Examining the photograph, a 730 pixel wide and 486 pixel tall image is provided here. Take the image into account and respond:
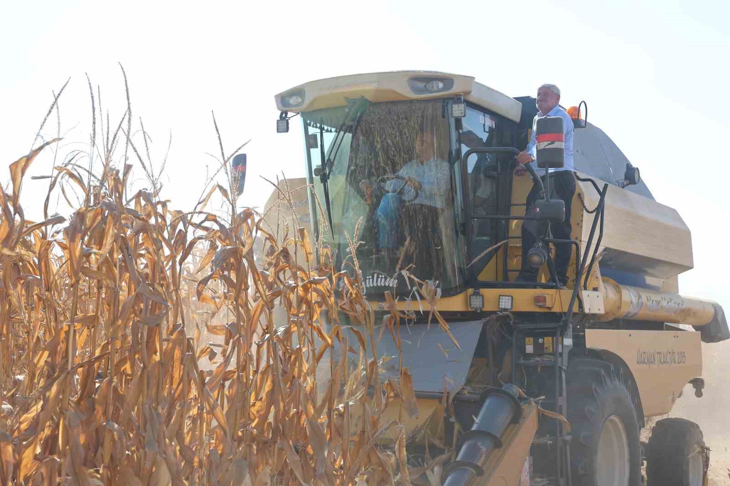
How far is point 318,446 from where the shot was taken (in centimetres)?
259

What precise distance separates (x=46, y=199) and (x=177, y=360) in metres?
0.62

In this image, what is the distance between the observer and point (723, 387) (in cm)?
1562

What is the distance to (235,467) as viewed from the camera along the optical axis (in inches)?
94.0

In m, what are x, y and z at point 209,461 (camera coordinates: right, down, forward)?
(-0.47, 0.66, 2.36)

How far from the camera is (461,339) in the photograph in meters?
4.60

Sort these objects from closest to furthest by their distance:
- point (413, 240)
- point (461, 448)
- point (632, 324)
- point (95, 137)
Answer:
1. point (95, 137)
2. point (461, 448)
3. point (413, 240)
4. point (632, 324)

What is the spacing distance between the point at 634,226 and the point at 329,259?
341 centimetres

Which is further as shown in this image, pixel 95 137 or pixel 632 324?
pixel 632 324

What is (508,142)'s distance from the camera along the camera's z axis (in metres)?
5.33

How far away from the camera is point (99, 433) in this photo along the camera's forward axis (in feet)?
7.35

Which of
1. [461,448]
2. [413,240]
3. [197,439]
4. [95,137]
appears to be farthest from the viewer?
[413,240]

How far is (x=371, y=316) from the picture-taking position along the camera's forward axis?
293 centimetres

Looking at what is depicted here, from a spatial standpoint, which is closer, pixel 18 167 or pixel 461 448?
pixel 18 167

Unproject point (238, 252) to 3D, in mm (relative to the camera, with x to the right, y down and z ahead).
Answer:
(-393, 30, 2408)

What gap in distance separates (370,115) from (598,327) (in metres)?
2.21

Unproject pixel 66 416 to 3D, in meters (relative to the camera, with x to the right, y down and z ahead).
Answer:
(-0.80, 0.46, 2.08)

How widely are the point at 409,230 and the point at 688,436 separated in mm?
2806

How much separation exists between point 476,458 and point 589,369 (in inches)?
52.8

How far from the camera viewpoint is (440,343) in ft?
15.1

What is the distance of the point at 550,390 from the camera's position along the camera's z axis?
4508 millimetres

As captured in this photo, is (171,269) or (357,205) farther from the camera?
(357,205)

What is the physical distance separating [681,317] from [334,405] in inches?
180
